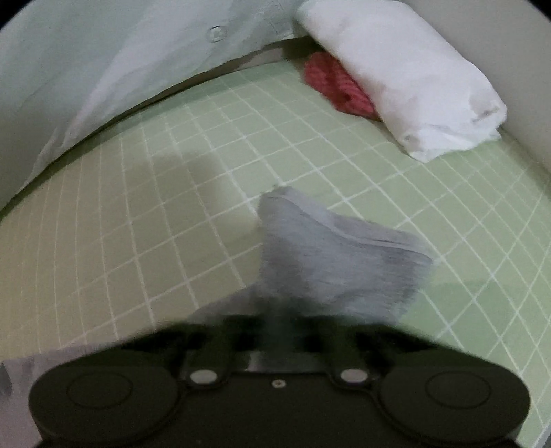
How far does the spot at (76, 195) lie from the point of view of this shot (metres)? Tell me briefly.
Around 0.262 meters.

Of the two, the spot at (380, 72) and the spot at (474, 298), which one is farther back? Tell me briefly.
I think the spot at (380, 72).

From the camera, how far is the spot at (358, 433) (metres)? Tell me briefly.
Estimated at 0.037 meters.

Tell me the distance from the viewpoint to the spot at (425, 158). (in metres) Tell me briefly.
The camera is 0.245 meters from the spot at (425, 158).

